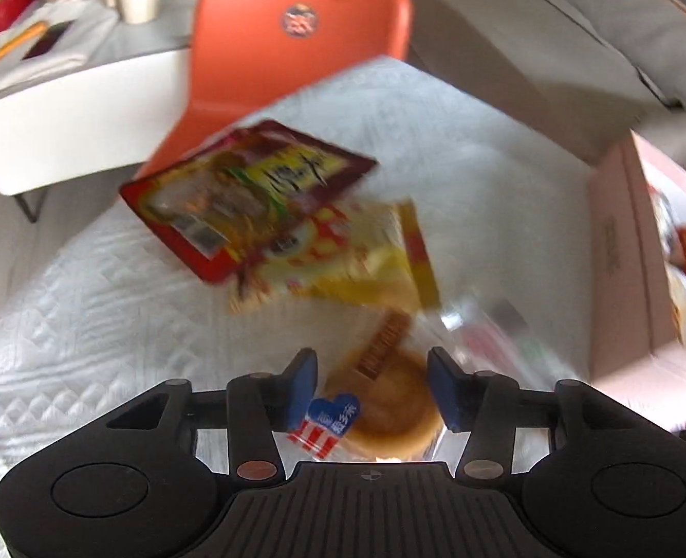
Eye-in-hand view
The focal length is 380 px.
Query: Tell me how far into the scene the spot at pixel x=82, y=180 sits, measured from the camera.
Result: around 31.3 inches
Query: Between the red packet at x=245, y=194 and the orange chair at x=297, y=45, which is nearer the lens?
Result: the red packet
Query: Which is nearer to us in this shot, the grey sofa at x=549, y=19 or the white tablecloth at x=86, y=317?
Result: the white tablecloth
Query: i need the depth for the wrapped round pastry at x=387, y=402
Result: around 5.5 inches
